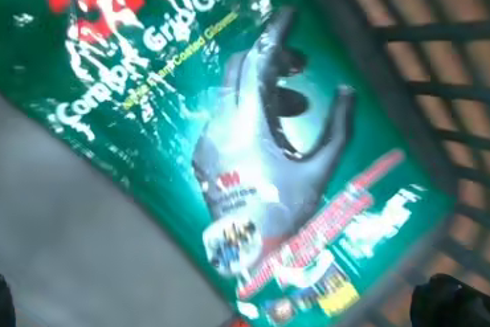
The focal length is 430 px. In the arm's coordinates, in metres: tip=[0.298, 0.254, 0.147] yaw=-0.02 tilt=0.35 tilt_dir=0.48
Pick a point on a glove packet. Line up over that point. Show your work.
Glove packet: at (191, 117)
Spot straight below the gripper: (138, 142)
Error right in the image ~ 0.027 m
Error up in the image ~ 0.012 m
Image right, in the arm's axes = (cos(yaw), sin(yaw)) = (cos(-0.02), sin(-0.02)) = (1.000, -0.020)
Image up, in the arm's axes = (-sin(yaw), cos(yaw)) = (0.020, 1.000)
Move = error right * image right + error up * image up = 0.027 * (1.000, -0.020) + 0.012 * (0.020, 1.000) = (0.027, 0.011) m
New position = tip + move = (0.298, 0.254) + (0.027, 0.011) = (0.325, 0.265) m
Length of the move = sqrt(0.027**2 + 0.011**2) = 0.029 m
Lined up already (within 0.02 m)? 0.029 >= 0.02, so no
